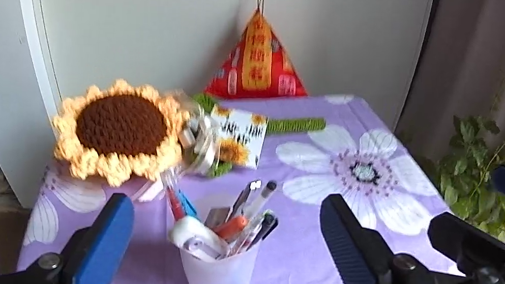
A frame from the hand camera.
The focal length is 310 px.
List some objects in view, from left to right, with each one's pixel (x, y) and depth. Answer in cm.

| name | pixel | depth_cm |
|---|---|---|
| crochet sunflower | [119, 132] | 39.5 |
| pen | [178, 212] | 24.7 |
| sunflower card | [242, 133] | 47.0 |
| pen | [250, 209] | 25.3 |
| red triangular hanging pouch | [259, 66] | 63.4 |

